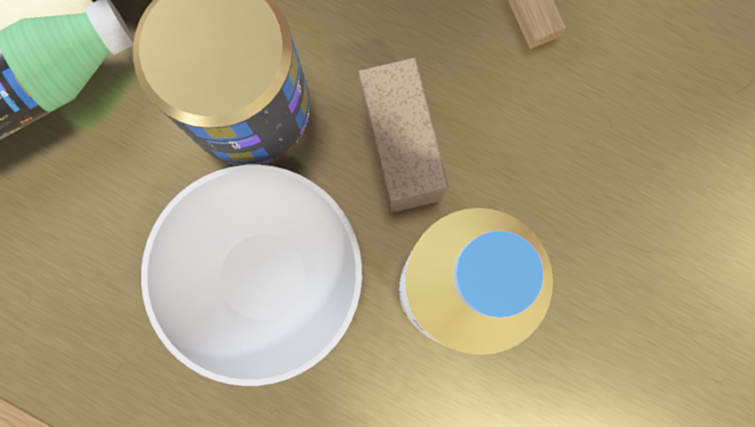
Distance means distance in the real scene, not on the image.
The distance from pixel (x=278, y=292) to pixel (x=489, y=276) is 211 mm.
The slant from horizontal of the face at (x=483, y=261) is 0°.
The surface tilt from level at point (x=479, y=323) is 65°.
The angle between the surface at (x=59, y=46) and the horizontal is 28°.
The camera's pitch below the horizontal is 83°.
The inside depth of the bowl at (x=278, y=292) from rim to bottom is 41 mm.
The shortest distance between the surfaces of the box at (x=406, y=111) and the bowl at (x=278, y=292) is 24 mm.
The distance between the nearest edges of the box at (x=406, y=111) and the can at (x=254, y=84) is 30 mm.
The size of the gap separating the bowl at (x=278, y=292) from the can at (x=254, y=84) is 7 mm.
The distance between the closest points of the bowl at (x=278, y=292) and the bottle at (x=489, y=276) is 21 mm.
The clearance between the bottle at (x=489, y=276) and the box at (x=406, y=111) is 21 mm.
